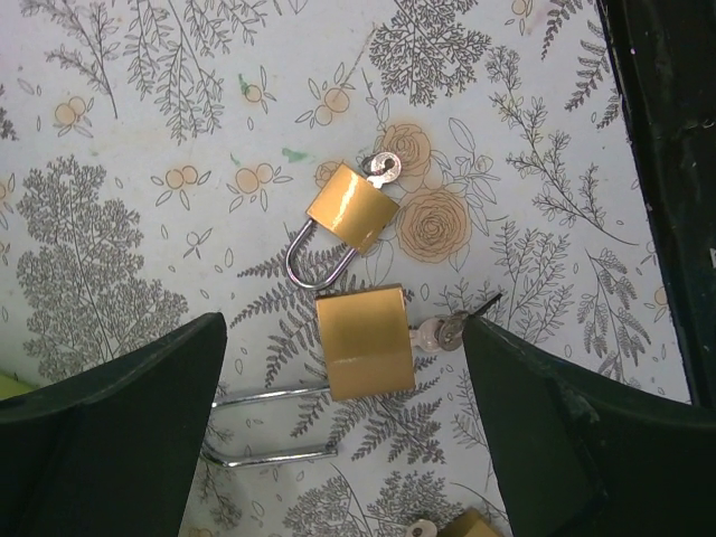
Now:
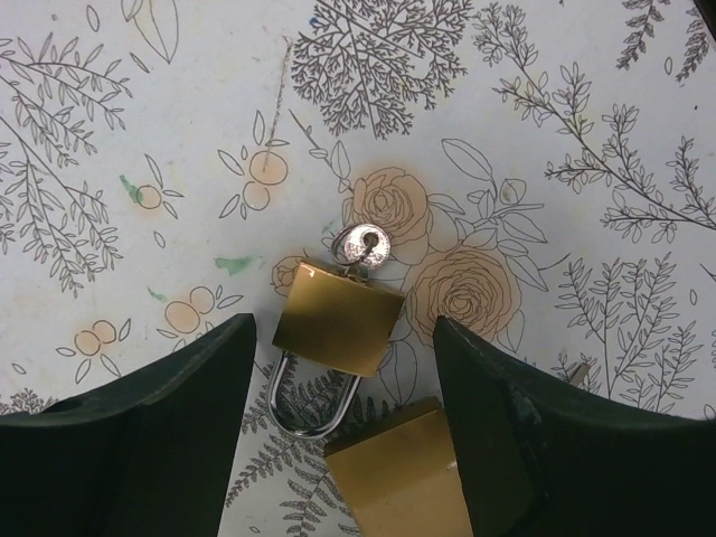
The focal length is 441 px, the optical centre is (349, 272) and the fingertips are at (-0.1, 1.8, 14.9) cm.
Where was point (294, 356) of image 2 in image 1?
[315, 229]
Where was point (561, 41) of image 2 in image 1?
[536, 82]
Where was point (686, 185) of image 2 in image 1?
[587, 194]
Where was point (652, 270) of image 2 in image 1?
[555, 242]
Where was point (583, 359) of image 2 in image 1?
[499, 289]
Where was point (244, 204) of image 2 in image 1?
[314, 118]
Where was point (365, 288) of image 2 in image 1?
[379, 193]
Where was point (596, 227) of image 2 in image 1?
[528, 204]
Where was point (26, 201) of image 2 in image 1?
[169, 70]
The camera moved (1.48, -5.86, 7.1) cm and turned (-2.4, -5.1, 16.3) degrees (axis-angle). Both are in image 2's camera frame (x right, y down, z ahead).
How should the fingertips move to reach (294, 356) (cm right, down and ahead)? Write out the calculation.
In image 1: (315, 229)
Lens distortion: small
Without the rotation = (315, 229) rotated by (2.4, 5.1, -16.3) degrees = (340, 216)
Shift in y = 216 - 356 = -140 px
Pixels from centre = 216 - 272 = -56 px
Depth = (focal length × move down - pixels from centre × move ahead) / shift = (441 × (-5.86) - (-56) × 7.1) / (-140) = (-2584.26 - (-397.6)) / (-140) = -2186.66 / (-140) = 15.6 cm
Right of the camera = (x - centre x) × depth / focal length = (294 - 349) × 15.6 / 441 = -1.9 cm
Down from the camera = (y - centre y) × depth / focal length = (356 - 272) × 15.6 / 441 = 3.0 cm
Offset = (right, down, depth) - fingertips = (-1.9, 3.0, 15.6) - (-0.1, 1.8, 14.9) = (-1.8, 1.2, 0.7) cm
Between the fingers? maybe
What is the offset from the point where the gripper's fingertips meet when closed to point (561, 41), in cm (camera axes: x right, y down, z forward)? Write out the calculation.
In image 1: (536, 82)
Lens distortion: small
Without the rotation = (536, 82) rotated by (2.4, 5.1, -16.3) degrees = (520, -2)
Shift in y = -2 - 41 = -43 px
Pixels from centre = -2 - 272 = -274 px
Depth = (focal length × move down - pixels from centre × move ahead) / shift = (441 × (-5.86) - (-274) × 7.1) / (-43) = (-2584.26 - (-1945.4)) / (-43) = -638.86 / (-43) = 14.9 cm
Right of the camera ≈ 7.3 cm
Down from the camera ≈ -7.9 cm
Offset = (right, down, depth) - fingertips = (7.3, -7.9, 14.9) - (-0.1, 1.8, 14.9) = (7.4, -9.7, 0.0) cm
Between the fingers? no
